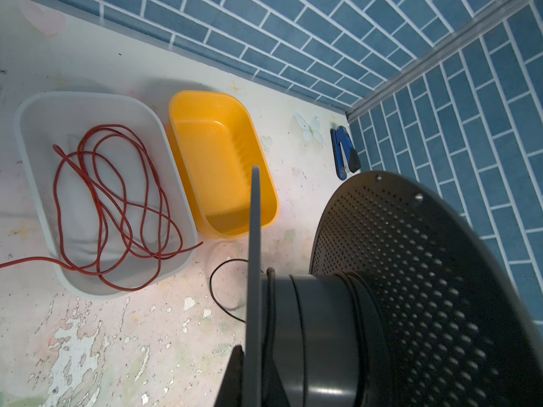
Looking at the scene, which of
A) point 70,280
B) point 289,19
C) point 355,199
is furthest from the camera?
point 289,19

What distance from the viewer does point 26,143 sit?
0.777 ft

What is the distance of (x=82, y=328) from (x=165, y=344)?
11.0 centimetres

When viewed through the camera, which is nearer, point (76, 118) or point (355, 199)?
point (355, 199)

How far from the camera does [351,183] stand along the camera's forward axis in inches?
5.74

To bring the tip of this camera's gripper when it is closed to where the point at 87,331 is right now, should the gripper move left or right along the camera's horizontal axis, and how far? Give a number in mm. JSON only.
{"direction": "left", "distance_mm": 229}

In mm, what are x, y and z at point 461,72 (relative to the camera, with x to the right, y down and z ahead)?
(489, -316, 681)

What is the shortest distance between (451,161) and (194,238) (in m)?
0.71

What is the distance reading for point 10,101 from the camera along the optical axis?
0.28 metres

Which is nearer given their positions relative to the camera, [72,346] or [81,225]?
[72,346]

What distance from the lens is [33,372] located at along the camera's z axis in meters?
0.22

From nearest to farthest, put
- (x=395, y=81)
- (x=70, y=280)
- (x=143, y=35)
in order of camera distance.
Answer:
(x=70, y=280) < (x=143, y=35) < (x=395, y=81)

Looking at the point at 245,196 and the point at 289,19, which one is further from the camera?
the point at 289,19

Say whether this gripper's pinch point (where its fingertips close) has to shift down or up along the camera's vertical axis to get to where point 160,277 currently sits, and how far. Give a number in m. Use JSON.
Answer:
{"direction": "down", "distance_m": 0.031}

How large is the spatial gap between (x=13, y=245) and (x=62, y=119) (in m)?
0.16

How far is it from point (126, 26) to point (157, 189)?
0.32 m

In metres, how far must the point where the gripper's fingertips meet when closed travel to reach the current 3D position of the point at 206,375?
0.33

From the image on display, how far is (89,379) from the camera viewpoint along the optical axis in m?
0.25

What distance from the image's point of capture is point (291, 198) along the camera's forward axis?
56.6cm

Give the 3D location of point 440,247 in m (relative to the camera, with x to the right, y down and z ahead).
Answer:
(0.059, 0.015, 0.086)

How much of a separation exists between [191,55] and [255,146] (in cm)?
25.3

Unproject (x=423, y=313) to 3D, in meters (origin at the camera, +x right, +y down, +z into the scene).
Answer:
(0.056, 0.038, 0.088)

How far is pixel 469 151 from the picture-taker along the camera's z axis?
65.8cm

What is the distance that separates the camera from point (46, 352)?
233mm

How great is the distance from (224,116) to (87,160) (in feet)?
0.83

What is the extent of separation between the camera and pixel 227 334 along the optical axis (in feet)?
1.23

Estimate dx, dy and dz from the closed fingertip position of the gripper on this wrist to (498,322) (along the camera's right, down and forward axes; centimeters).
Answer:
(7.1, -2.8, -2.3)
